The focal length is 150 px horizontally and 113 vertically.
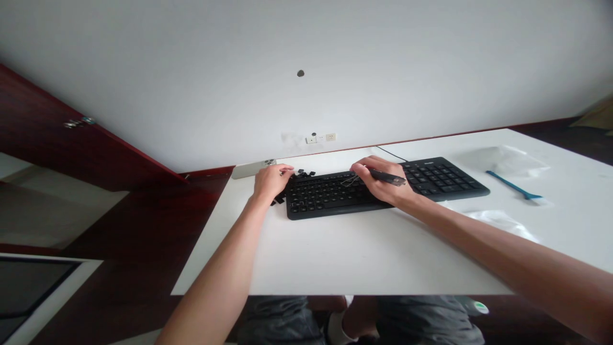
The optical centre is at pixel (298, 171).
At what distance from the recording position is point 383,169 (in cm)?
27.0

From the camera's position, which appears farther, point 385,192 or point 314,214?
point 314,214

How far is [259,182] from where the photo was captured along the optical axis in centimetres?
34.7

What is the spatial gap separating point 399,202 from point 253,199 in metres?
0.28

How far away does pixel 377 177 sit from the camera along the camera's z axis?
0.870 feet

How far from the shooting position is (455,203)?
0.956 ft

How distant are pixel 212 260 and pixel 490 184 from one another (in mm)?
584

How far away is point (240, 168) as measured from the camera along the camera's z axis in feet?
1.75

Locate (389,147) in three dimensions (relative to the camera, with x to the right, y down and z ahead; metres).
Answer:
(0.296, -0.104, 0.482)

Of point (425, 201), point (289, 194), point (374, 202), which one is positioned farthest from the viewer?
point (289, 194)

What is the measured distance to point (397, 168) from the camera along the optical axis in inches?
10.90

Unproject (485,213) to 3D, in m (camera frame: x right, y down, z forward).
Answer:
(0.348, 0.103, 0.275)

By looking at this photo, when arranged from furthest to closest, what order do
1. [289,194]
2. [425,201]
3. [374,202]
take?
1. [289,194]
2. [374,202]
3. [425,201]

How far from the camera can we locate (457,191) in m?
0.31

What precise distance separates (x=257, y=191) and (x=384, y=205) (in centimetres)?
28.4

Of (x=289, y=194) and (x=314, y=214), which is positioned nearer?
(x=314, y=214)

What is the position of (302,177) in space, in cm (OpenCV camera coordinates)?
(1.2, 2.2, 44.1)

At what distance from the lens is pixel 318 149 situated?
58.42 inches

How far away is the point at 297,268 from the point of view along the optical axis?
26.1 centimetres

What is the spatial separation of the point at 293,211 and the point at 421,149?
45.0 centimetres

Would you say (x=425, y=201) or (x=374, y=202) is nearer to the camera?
(x=425, y=201)

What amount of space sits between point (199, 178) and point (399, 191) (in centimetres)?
215.4

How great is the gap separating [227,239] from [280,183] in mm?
173
